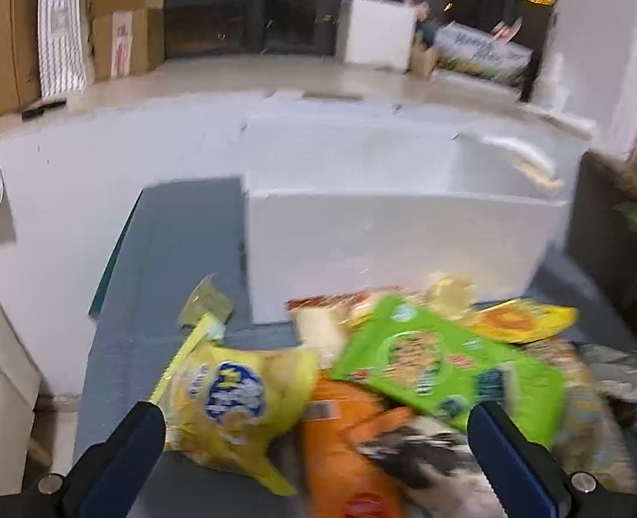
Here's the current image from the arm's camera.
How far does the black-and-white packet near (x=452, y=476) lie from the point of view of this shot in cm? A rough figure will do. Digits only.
16
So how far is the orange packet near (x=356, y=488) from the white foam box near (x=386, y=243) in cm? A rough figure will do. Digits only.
17
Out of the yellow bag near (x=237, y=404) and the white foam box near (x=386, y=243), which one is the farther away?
white foam box
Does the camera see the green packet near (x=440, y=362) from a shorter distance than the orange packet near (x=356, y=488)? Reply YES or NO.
NO
